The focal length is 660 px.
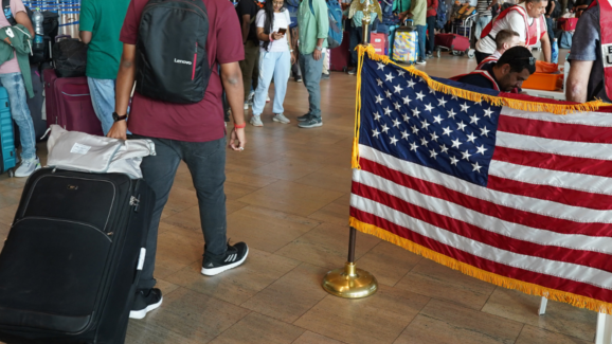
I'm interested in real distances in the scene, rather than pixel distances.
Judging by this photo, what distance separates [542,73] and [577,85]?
2979mm

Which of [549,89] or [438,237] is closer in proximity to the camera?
[438,237]

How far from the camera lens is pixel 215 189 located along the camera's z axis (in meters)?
3.49

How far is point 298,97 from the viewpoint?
9.96 metres

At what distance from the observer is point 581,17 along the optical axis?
3199mm

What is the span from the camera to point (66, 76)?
6.08m

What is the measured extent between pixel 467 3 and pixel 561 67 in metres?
9.97

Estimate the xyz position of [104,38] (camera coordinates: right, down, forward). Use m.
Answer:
(-1.65, -1.09, 5.31)

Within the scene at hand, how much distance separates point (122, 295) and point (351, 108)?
22.0ft

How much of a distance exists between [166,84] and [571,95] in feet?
6.40

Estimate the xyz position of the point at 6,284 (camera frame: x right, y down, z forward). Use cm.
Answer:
(-118, 44, 257)

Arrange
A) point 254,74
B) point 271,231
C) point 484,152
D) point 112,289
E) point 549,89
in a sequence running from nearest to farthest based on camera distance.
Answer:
point 112,289 < point 484,152 < point 271,231 < point 549,89 < point 254,74

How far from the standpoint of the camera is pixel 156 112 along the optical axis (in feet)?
10.4

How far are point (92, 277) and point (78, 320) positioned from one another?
0.17 metres

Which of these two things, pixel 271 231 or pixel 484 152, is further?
pixel 271 231

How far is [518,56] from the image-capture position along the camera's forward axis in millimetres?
3866

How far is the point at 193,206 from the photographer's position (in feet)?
16.5

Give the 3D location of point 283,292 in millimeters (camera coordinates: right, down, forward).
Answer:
(-127, 660, 3625)

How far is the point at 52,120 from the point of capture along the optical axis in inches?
252

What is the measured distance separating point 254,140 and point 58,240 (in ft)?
15.2

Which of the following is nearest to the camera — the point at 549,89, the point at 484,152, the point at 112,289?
the point at 112,289

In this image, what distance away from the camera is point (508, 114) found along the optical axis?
10.0ft
